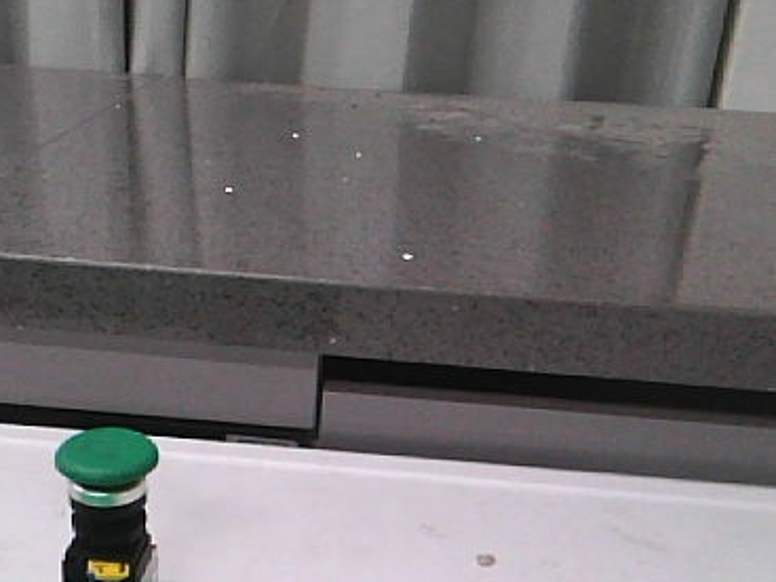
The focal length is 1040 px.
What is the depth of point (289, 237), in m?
0.572
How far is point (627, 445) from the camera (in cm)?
54.5
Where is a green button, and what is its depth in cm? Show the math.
Location: (110, 456)
Edges: (55, 457), (157, 457)
Span in pixels = 157 - 55 = 102 px
Real span ≈ 3.7 cm
Distance = focal length × real span / span in pixels = 1040 × 3.7 / 102 = 37.7 cm
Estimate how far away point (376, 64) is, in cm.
97.5
